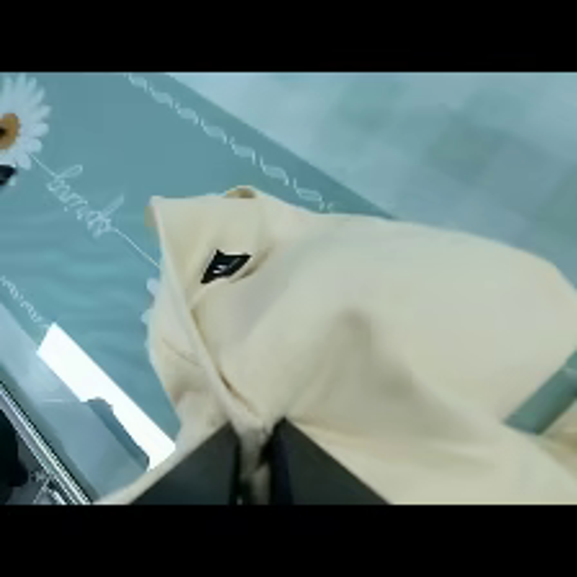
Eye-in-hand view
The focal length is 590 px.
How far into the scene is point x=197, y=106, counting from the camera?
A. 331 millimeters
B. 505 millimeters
B. 505 millimeters

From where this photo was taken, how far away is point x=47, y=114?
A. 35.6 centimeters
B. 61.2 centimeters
B. 61.2 centimeters

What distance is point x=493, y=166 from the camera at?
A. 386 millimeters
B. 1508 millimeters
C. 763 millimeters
A. 386 millimeters

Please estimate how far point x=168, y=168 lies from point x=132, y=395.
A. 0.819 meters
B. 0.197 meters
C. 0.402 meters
B. 0.197 meters

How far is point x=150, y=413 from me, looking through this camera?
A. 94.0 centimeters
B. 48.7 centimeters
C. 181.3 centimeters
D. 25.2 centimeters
B. 48.7 centimeters

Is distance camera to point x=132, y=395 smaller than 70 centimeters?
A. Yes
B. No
A. Yes

